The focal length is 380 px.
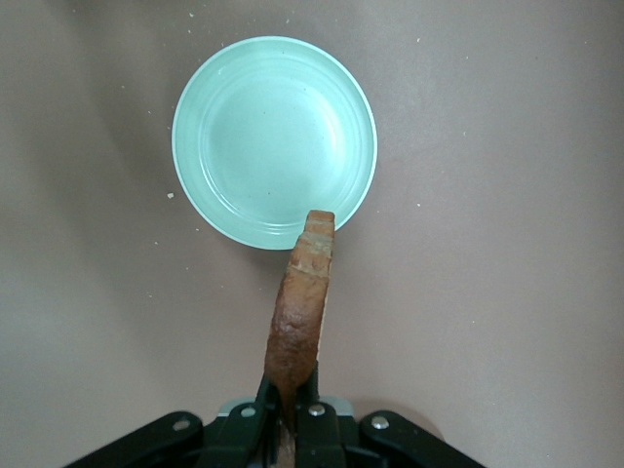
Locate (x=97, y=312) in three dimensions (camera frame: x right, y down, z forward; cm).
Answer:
(-24.8, 8.5, 42.7)

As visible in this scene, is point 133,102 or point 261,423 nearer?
point 261,423

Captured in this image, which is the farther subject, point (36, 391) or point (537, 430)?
point (36, 391)

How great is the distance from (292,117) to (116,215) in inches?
8.49

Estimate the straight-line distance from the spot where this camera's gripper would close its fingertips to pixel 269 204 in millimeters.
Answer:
224

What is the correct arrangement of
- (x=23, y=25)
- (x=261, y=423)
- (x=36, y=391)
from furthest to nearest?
1. (x=36, y=391)
2. (x=23, y=25)
3. (x=261, y=423)

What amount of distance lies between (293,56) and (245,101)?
0.061 m

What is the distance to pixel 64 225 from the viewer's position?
0.408 meters

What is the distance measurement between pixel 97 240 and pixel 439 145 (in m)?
0.367

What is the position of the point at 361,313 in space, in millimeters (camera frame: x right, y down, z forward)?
(48, 79, 396)

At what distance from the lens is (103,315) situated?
0.427 meters

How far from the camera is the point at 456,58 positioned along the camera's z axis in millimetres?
335

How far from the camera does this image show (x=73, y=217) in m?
0.405

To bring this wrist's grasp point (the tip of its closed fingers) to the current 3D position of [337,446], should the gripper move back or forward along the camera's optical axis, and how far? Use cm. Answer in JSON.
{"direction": "back", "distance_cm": 7.0}

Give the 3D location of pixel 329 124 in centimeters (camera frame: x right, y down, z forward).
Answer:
(1.3, -10.6, 35.0)

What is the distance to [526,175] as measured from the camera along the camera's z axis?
351 millimetres

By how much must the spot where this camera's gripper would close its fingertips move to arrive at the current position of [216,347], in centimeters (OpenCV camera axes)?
(-10.0, 6.0, 25.7)

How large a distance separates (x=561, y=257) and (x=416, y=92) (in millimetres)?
212

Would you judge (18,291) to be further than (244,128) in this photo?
Yes

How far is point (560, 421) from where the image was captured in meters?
0.399

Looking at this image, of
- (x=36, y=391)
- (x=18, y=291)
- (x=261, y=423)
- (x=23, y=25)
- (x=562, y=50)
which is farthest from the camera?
(x=36, y=391)

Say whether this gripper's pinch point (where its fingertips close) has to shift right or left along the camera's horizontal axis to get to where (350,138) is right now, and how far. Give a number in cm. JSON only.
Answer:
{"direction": "right", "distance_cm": 4.3}

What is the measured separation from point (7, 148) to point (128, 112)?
14.3cm

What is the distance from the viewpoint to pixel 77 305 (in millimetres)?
428

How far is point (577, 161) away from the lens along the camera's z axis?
13.54 inches

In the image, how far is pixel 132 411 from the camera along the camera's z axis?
452 millimetres

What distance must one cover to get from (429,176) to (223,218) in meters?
0.199
